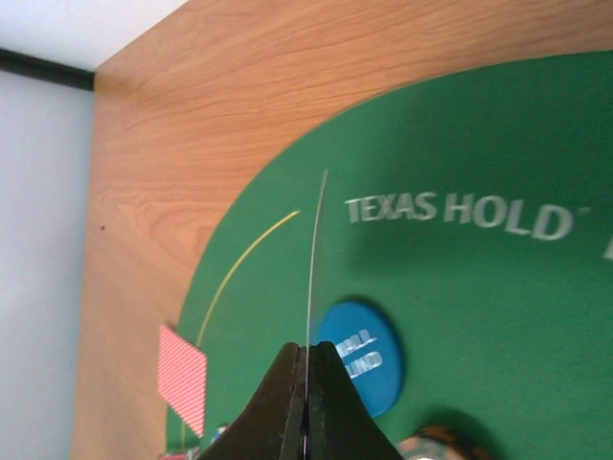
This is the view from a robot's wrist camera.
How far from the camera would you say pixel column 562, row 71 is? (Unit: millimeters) About 108 millimeters
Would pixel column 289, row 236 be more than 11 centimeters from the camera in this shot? Yes
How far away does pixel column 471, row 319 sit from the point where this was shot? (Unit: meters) About 0.127 meters
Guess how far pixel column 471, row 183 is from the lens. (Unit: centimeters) About 12.8 centimeters
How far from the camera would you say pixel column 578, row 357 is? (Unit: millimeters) About 104 millimeters
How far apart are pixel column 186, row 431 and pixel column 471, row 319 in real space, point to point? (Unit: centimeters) About 26.2 centimeters
